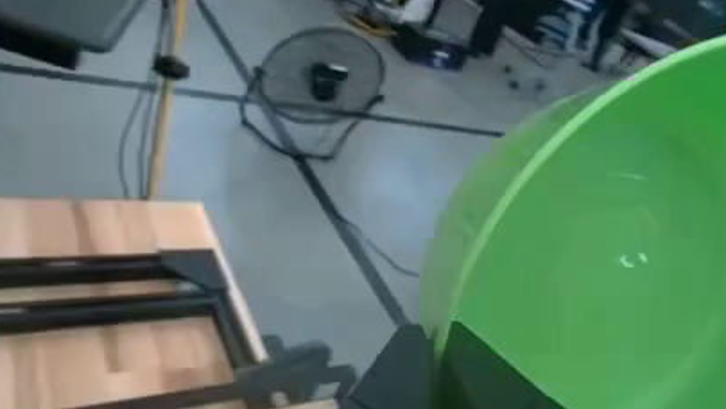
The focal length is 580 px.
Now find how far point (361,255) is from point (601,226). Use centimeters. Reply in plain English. Approximately 209 centimeters.
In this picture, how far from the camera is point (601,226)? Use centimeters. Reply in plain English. 15 centimeters or so.
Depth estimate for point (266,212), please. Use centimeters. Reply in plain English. Estimated at 222 centimeters.
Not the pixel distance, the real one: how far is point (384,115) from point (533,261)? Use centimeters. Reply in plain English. roughly 329 centimeters
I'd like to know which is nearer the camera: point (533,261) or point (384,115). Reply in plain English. That's point (533,261).
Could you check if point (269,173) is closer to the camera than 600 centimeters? Yep.
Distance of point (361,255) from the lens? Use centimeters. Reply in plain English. Roughly 223 centimeters from the viewpoint.
